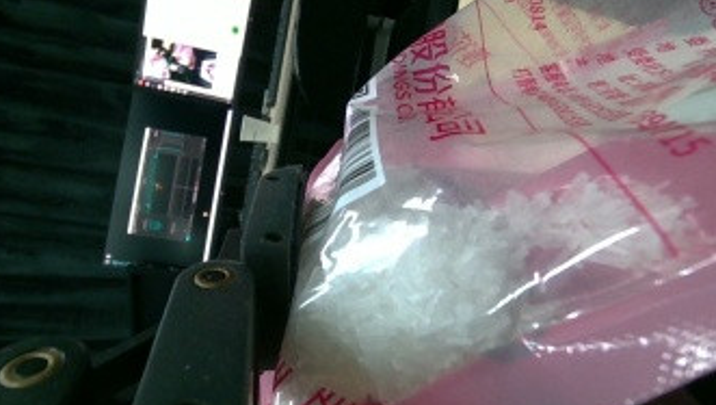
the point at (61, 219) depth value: 1.6 m.
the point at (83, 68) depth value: 1.6 m.
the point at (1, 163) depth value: 1.6 m.
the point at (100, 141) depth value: 1.6 m.
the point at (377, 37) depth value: 1.5 m.
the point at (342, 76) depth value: 1.0 m.
